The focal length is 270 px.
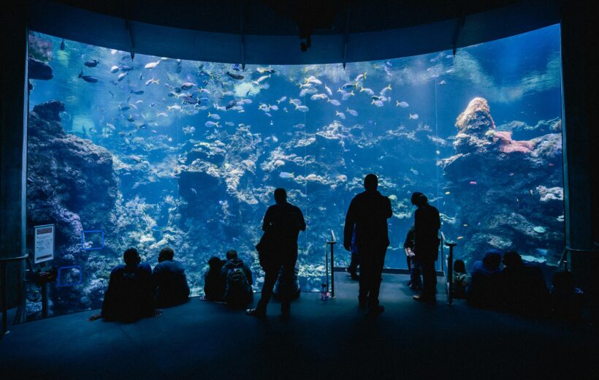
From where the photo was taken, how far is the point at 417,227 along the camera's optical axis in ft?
15.0

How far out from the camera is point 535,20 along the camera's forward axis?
5.01m

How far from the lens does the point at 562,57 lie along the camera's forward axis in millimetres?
4875

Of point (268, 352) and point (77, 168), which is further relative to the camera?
point (77, 168)

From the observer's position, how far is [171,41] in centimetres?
548

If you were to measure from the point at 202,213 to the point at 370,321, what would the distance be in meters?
18.3

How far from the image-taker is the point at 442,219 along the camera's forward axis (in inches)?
819

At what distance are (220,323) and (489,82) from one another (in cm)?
3750

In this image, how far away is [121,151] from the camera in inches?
1400

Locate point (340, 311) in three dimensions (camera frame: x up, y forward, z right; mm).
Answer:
(-1825, 4004, 608)

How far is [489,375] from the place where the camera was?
2.39 m

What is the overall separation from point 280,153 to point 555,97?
32622mm

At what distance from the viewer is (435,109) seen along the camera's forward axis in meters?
33.3

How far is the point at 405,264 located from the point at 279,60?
78.0 feet

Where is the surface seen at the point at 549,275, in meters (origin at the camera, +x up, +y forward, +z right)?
(-4.44, 13.94, 13.07)

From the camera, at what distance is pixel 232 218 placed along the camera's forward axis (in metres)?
19.2

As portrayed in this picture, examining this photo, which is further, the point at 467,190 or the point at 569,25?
the point at 467,190

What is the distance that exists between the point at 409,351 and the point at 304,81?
28296mm

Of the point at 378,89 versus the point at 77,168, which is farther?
the point at 378,89

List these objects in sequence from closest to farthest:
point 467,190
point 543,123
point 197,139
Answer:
point 467,190 < point 543,123 < point 197,139

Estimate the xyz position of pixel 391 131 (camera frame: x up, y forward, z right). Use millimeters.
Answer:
(6243, 28688, 9933)

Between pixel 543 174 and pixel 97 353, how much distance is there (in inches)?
848

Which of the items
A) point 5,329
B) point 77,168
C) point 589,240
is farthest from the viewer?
point 77,168
